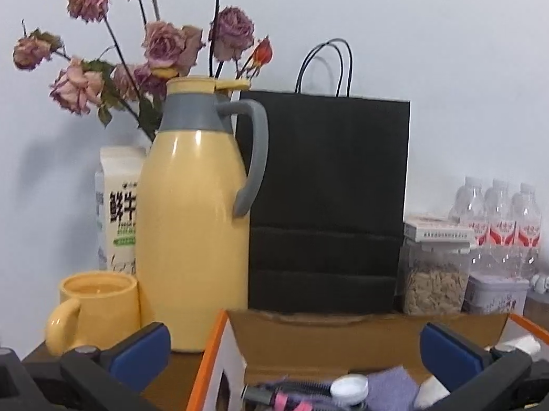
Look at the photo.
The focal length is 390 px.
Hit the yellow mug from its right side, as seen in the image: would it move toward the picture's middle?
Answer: no
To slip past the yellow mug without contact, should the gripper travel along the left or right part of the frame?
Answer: right
